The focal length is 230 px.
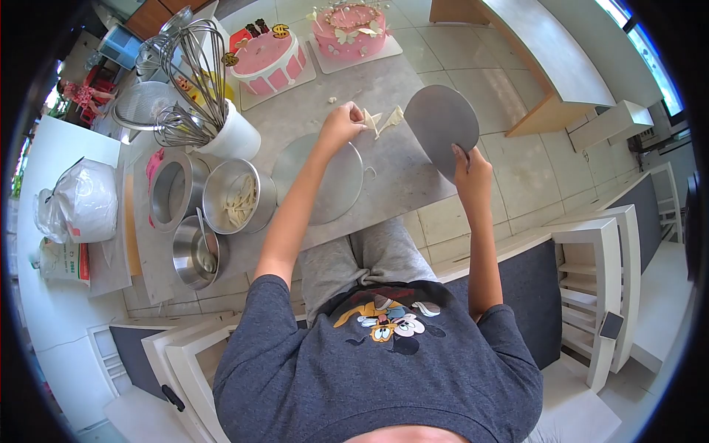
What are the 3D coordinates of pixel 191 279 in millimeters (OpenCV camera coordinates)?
(-369, 113, 405)

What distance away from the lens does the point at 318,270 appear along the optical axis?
18.07 inches

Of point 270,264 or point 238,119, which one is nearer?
point 270,264

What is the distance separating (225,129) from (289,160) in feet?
0.522

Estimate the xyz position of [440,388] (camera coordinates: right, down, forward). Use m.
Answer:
(0.076, 0.143, 0.157)

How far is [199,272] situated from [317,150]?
39.9cm

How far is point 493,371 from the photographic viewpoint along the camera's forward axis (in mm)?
168

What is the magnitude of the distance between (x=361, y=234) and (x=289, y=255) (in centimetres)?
21.9

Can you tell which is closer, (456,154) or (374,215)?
(456,154)

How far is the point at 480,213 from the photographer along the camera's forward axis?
0.979ft

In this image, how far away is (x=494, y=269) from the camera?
0.324 metres

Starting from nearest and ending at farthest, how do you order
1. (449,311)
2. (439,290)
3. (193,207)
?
1. (449,311)
2. (439,290)
3. (193,207)

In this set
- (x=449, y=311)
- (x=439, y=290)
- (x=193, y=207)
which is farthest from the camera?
(x=193, y=207)

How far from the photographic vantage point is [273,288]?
0.277 m

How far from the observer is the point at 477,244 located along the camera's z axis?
31.8 centimetres

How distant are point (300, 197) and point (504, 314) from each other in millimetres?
353

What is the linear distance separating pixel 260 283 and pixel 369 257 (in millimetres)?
279

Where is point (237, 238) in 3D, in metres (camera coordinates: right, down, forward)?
(-0.262, 0.022, 0.456)

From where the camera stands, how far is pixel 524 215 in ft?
2.692

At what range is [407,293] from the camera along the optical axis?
0.386 meters

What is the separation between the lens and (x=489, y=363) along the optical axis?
179 millimetres

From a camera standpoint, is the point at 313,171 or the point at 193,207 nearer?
the point at 313,171

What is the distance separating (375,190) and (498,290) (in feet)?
0.970
